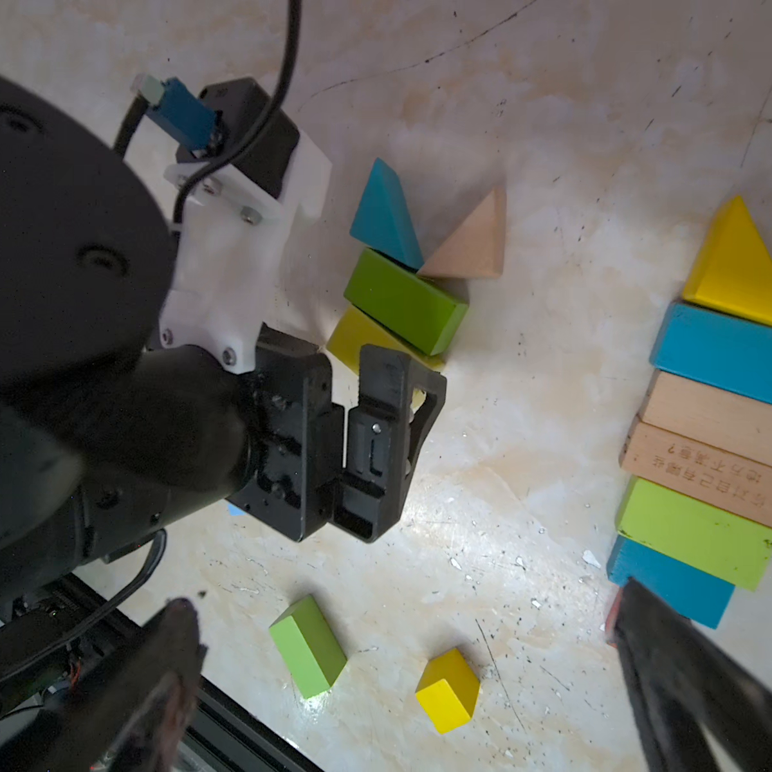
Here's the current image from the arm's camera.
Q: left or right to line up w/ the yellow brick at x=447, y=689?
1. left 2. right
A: 2. right
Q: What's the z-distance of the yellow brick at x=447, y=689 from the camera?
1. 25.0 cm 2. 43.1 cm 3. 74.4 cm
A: 1. 25.0 cm
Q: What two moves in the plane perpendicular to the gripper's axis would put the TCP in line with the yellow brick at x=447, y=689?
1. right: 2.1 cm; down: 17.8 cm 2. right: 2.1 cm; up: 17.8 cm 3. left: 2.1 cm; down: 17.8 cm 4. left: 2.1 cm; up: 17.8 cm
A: 1. right: 2.1 cm; down: 17.8 cm
